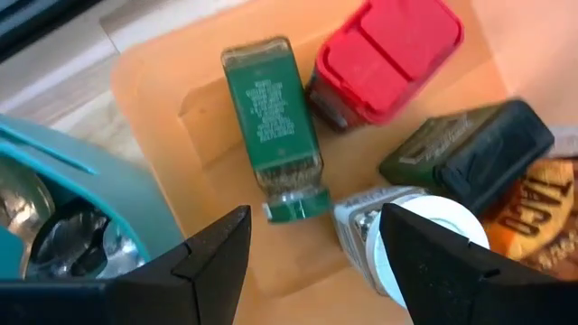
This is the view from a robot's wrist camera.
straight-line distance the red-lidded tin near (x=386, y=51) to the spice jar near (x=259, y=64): 2.7 inches.
